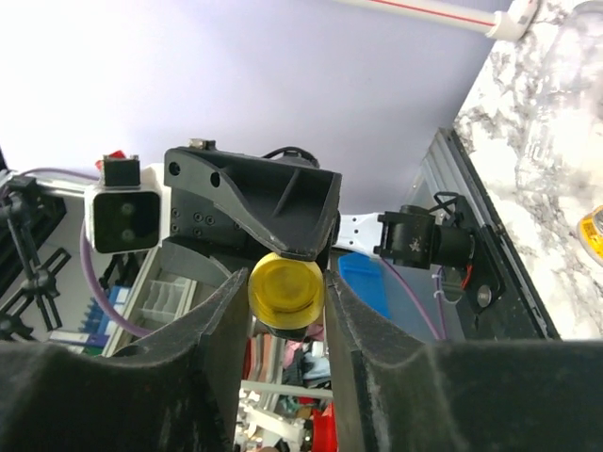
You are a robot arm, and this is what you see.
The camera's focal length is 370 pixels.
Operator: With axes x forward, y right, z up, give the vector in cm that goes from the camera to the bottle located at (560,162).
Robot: (42.0, 29.5, 7.6)
